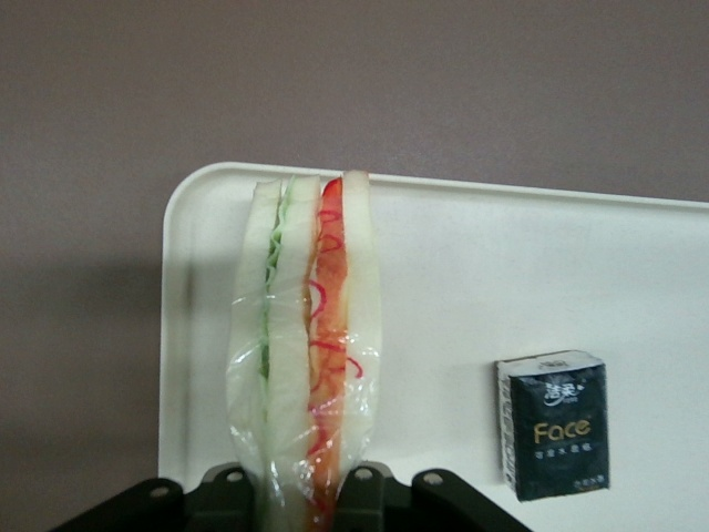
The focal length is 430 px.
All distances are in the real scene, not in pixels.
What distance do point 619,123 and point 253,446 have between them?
0.851ft

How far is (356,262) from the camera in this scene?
0.447ft

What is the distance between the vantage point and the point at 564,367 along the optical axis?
0.771 feet

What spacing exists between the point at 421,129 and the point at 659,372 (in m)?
0.209

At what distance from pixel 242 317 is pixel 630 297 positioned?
0.237 meters

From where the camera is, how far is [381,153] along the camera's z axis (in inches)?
9.29

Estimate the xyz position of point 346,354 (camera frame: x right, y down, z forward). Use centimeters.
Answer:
(-0.3, 2.4, 12.5)

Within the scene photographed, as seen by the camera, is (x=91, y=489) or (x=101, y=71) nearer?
(x=101, y=71)

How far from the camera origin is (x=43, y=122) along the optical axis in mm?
220

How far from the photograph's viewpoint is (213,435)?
0.239m

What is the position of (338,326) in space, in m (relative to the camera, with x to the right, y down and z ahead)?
(-0.006, 0.016, 0.127)

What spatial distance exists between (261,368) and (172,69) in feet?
0.592

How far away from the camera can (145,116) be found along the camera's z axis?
0.224m

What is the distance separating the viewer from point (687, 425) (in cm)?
26.9

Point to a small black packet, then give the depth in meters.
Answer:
(552, 422), 0.232 meters

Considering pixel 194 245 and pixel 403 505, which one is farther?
pixel 194 245

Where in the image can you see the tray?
[465,256]

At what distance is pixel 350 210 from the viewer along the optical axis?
14.5cm

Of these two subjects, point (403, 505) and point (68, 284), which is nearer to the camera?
point (403, 505)
